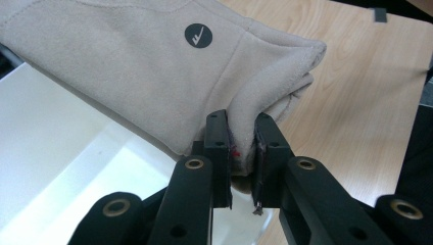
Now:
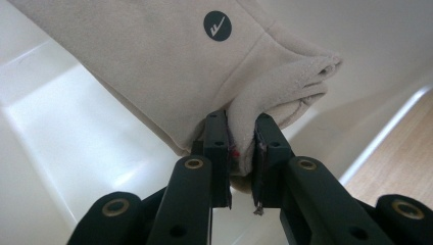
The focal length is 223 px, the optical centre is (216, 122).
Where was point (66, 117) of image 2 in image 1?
out of view
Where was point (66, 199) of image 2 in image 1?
out of view
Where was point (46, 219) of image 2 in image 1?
out of view
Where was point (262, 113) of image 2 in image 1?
moved
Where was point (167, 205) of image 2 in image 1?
on the gripper
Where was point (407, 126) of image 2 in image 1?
hidden
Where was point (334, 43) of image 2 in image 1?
hidden
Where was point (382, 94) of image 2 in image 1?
hidden
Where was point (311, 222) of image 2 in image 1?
on the gripper
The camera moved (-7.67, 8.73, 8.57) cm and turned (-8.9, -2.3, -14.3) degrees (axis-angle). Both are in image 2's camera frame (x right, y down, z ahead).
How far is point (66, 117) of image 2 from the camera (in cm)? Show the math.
Same point in image 1: out of view, so can't triangulate
Depth by eye ≈ 19.6 cm
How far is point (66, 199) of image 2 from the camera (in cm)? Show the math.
Same point in image 1: out of view, so can't triangulate
Depth by eye ≈ 16.6 cm
